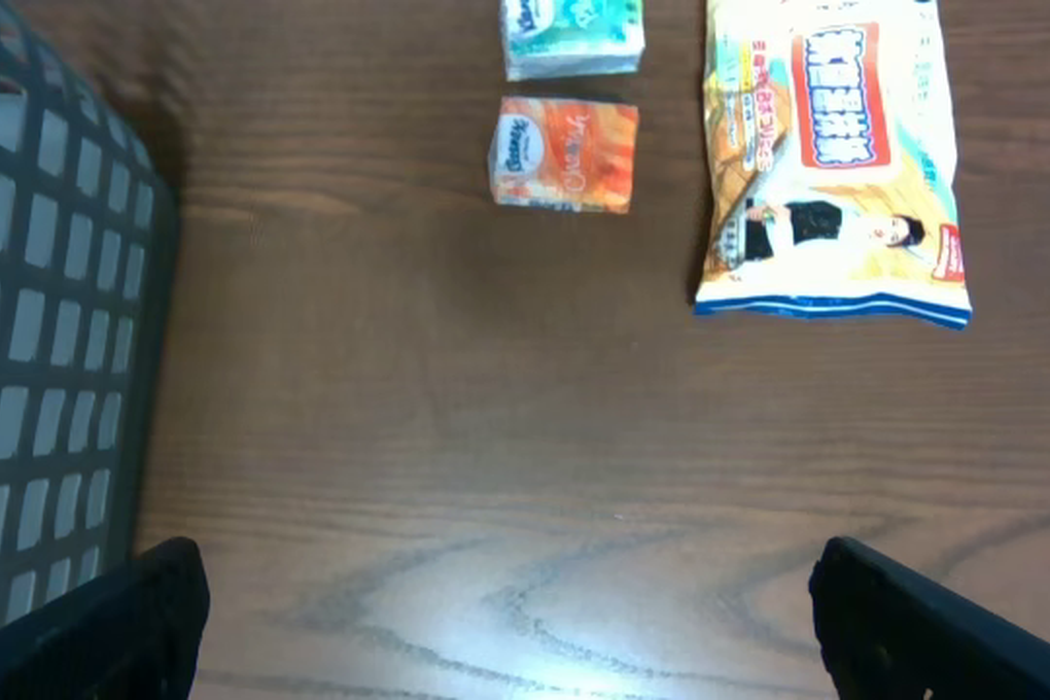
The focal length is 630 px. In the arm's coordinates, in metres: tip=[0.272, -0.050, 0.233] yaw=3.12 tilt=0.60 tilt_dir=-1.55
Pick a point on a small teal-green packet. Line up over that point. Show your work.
Small teal-green packet: at (568, 37)
Going straight down, the gripper lands at: (512, 479)
Error right in the picture: about 0.027 m
Error up in the picture: about 0.232 m
Picture right, in the arm's axes = (cos(yaw), sin(yaw)) = (cos(3.12), sin(3.12)) = (-1.000, 0.022)
Picture up, in the arm's axes = (-sin(yaw), cos(yaw)) = (-0.022, -1.000)
Move = error right * picture right + error up * picture up = 0.027 * (-1.000, 0.022) + 0.232 * (-0.022, -1.000) = (-0.032, -0.231) m
Goal = tip + move = (0.272, -0.050) + (-0.032, -0.231) = (0.240, -0.281) m
Length of the move = sqrt((-0.032)^2 + (-0.231)^2) = 0.233 m
Lined up before moving (within 0.02 m)? 0.233 >= 0.02, so no
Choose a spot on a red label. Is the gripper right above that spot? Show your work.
Red label: at (844, 142)
Going straight down, the gripper lands at: (512, 479)
Error right in the picture: about 0.162 m
Error up in the picture: about 0.169 m
Picture right, in the arm's axes = (cos(yaw), sin(yaw)) = (cos(3.12), sin(3.12)) = (-1.000, 0.022)
Picture up, in the arm's axes = (-sin(yaw), cos(yaw)) = (-0.022, -1.000)
Move = error right * picture right + error up * picture up = 0.162 * (-1.000, 0.022) + 0.169 * (-0.022, -1.000) = (-0.166, -0.165) m
Goal = tip + move = (0.272, -0.050) + (-0.166, -0.165) = (0.106, -0.215) m
Length of the move = sqrt((-0.166)^2 + (-0.165)^2) = 0.234 m
Lined up (within 0.02 m)? 0.234 >= 0.02, so no
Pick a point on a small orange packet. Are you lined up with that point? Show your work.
Small orange packet: at (564, 139)
Going straight down, the gripper lands at: (512, 479)
Error right in the picture: about 0.025 m
Error up in the picture: about 0.176 m
Picture right, in the arm's axes = (cos(yaw), sin(yaw)) = (cos(3.12), sin(3.12)) = (-1.000, 0.022)
Picture up, in the arm's axes = (-sin(yaw), cos(yaw)) = (-0.022, -1.000)
Move = error right * picture right + error up * picture up = 0.025 * (-1.000, 0.022) + 0.176 * (-0.022, -1.000) = (-0.029, -0.175) m
Goal = tip + move = (0.272, -0.050) + (-0.029, -0.175) = (0.243, -0.225) m
Length of the move = sqrt((-0.029)^2 + (-0.175)^2) = 0.177 m
Lined up (within 0.02 m)? 0.177 >= 0.02, so no
